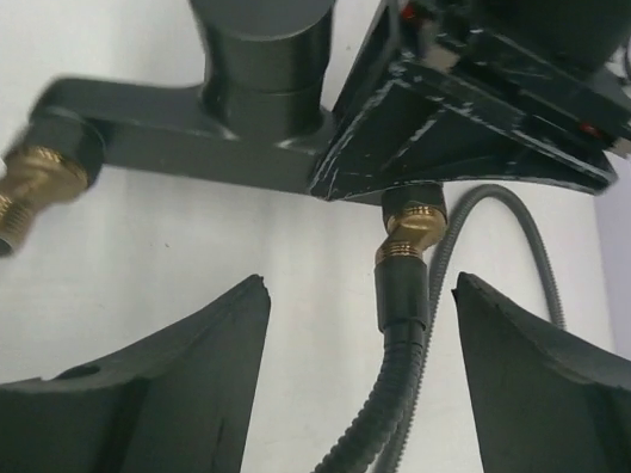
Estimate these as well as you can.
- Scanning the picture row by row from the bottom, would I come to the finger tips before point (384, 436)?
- no
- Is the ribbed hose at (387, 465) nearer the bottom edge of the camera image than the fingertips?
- yes
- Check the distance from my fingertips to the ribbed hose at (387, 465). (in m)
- 0.229 m
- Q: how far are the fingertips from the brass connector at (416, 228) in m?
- 0.057 m
